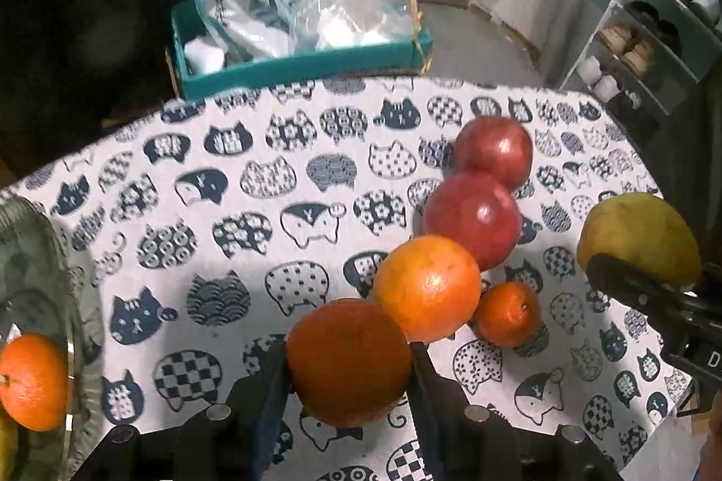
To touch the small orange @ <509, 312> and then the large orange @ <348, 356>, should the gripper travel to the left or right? left
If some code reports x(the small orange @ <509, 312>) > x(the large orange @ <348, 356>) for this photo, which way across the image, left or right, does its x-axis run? right
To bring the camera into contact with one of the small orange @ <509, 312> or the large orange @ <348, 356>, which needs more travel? the small orange
